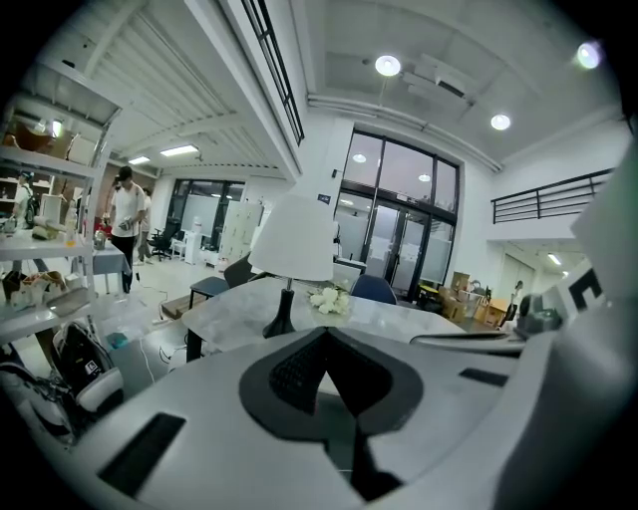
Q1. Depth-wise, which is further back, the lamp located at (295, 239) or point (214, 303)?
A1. Point (214, 303).

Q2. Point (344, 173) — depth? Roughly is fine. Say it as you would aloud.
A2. Three hundred fifty-eight centimetres.

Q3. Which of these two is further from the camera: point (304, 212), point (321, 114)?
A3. Point (321, 114).

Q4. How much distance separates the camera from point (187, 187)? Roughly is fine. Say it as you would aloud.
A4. Three hundred seventy-four centimetres.

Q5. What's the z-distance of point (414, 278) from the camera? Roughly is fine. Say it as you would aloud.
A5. Three hundred sixty-two centimetres.

